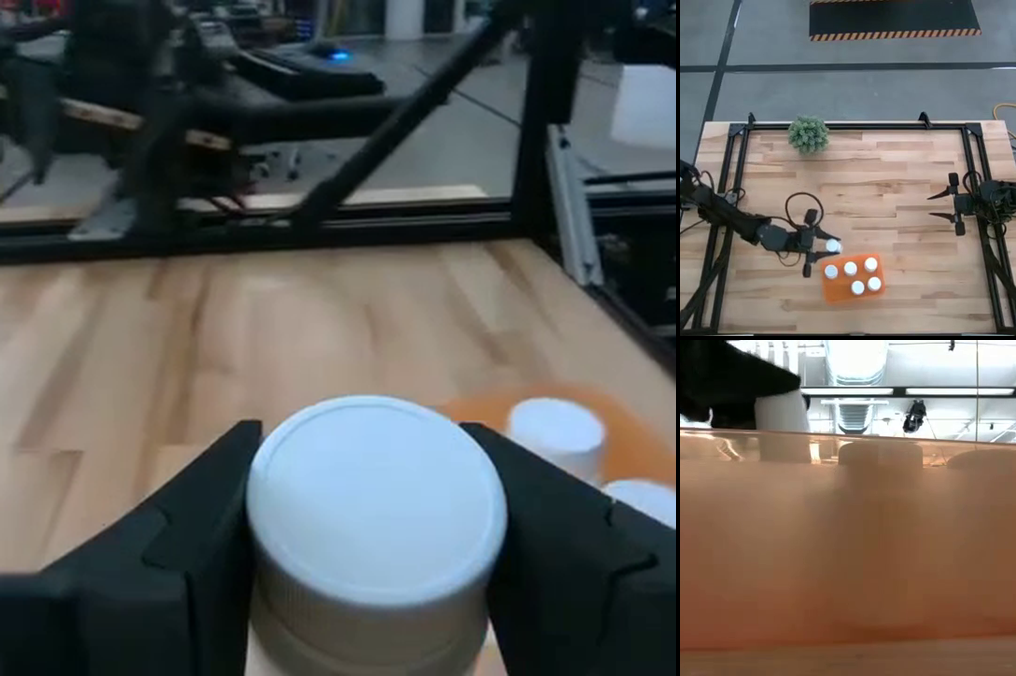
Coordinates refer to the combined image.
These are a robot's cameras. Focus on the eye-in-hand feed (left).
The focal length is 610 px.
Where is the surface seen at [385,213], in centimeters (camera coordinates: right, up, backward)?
(5.0, 13.5, -66.4)

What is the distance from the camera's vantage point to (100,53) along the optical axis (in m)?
0.38

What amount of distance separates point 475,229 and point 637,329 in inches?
8.34

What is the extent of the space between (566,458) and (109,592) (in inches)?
9.02

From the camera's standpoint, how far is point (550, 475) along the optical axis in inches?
3.30

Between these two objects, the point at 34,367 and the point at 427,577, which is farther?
the point at 34,367

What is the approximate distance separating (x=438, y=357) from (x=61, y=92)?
0.31m

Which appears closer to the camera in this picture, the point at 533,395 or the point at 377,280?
the point at 533,395

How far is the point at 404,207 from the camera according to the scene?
0.67 meters

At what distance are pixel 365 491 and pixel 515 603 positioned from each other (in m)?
0.03

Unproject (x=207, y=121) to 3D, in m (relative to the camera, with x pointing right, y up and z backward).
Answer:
(-0.089, 0.146, -0.407)

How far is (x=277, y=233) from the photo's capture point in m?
0.62

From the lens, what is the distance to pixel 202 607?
64 millimetres

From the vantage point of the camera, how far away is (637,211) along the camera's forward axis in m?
0.62

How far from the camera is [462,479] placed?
93mm

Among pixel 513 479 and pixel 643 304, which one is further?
pixel 643 304

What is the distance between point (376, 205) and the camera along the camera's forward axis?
67.1 centimetres

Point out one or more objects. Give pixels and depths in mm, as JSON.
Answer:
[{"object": "cap", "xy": [376, 494], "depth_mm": 92}]
